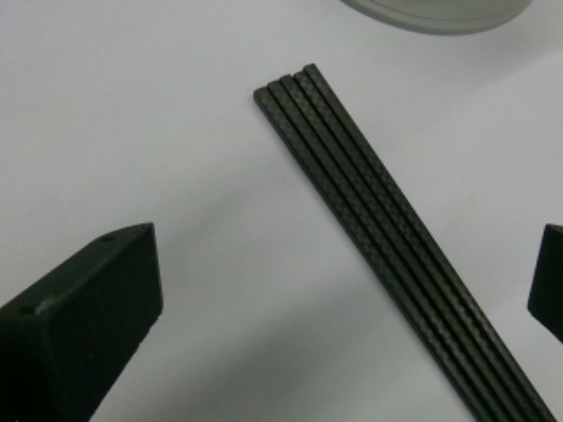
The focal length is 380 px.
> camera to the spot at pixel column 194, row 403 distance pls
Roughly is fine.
14 centimeters
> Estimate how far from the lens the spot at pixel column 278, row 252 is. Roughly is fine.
15 centimeters
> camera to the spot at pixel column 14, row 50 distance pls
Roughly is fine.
17 centimeters
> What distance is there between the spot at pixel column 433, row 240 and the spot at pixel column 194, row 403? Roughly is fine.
11 centimeters
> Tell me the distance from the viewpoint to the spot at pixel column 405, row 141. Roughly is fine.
17 centimeters
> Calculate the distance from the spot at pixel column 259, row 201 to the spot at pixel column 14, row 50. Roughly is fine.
12 centimeters
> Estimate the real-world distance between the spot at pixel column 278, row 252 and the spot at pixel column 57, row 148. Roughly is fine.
10 centimeters
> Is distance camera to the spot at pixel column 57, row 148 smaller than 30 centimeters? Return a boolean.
true
